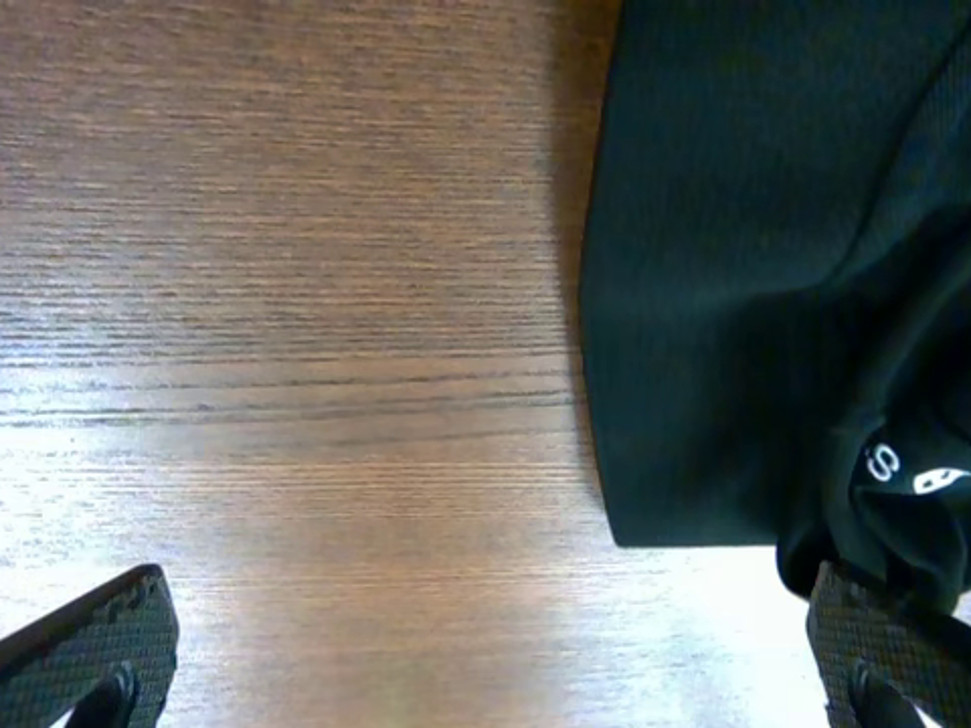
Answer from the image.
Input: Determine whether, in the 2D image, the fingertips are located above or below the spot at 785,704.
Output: above
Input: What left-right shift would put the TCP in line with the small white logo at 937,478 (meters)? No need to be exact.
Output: 0.11 m to the right
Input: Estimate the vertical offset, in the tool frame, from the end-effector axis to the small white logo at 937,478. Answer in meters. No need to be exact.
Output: 0.02 m down
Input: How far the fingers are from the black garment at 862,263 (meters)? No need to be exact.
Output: 0.11 m
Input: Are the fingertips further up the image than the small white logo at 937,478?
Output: no
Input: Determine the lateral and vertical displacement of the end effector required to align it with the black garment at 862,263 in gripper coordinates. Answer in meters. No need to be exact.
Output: 0.08 m to the right; 0.03 m up
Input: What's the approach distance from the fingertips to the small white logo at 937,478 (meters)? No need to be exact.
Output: 0.06 m
